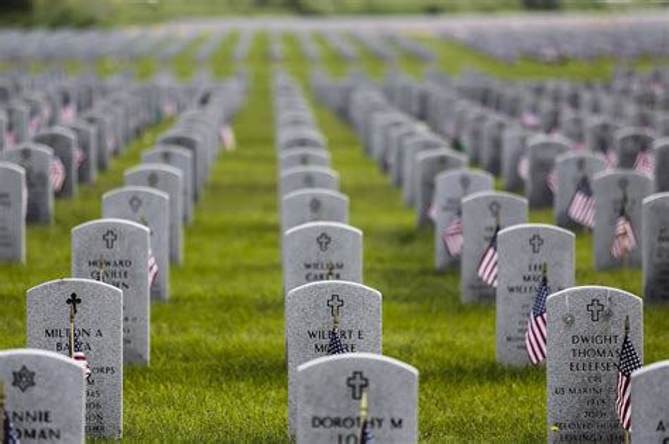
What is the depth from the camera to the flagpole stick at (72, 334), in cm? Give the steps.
Edge pixels: (72, 305), (71, 358)
True size across the line of sight ≈ 35.8 cm
Size in pixels = √((72 − 71)² + (358 − 305)²) = 53 px
Focal length ≈ 1610 px
Depth = focal length × true size ÷ size in pixels = 1610 × 35.8 ÷ 53 = 1087.5 cm
